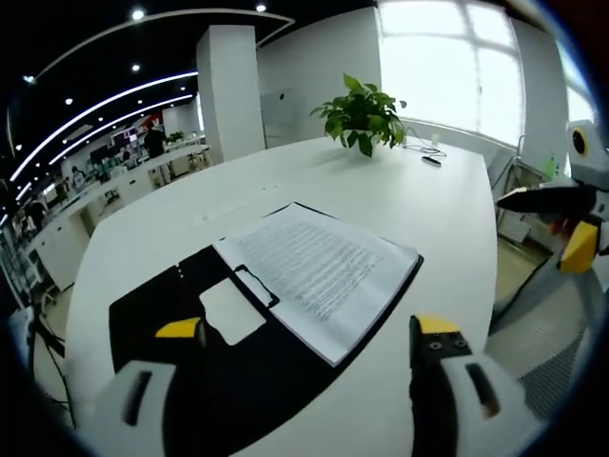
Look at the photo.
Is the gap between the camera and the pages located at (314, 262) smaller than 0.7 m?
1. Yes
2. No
1. Yes
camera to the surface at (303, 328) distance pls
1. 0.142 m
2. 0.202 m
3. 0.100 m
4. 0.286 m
2. 0.202 m
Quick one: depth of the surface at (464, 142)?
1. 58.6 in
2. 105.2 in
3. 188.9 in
1. 58.6 in
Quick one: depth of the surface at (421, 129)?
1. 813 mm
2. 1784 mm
2. 1784 mm
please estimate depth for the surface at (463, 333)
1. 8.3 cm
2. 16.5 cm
2. 16.5 cm
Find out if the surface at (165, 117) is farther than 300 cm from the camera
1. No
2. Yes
2. Yes
